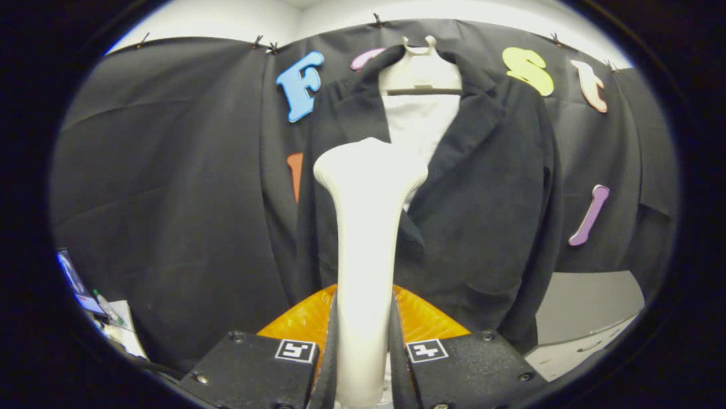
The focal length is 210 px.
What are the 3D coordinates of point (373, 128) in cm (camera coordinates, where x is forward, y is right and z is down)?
(27.6, 1.4, -12.0)

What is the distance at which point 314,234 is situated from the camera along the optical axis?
1.247ft

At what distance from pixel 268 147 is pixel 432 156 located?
765 mm

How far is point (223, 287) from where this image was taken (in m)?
0.712

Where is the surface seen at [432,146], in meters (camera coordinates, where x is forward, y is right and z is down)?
(0.257, 0.090, -0.086)

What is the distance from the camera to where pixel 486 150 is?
0.225 meters

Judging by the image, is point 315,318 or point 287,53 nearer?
point 315,318

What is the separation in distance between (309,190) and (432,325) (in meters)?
0.328

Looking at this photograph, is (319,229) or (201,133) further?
(201,133)

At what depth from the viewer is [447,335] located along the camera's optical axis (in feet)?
0.245

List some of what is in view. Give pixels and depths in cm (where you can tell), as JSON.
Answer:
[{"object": "black jacket", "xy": [467, 212], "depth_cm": 24.7}, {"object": "white shirt", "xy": [424, 119], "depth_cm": 25.5}, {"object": "pale hanger", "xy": [419, 69]}, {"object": "garment steamer", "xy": [366, 238], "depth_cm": 12.7}, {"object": "lit screen", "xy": [77, 284]}, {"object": "pale grey panel", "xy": [589, 304]}]

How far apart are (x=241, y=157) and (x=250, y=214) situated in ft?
0.890

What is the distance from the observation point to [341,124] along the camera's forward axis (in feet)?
0.953

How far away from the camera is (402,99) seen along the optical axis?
0.262 metres

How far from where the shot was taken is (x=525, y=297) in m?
0.253

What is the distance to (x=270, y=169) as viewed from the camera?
826 mm

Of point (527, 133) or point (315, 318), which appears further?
point (527, 133)

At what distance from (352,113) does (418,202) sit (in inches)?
6.76
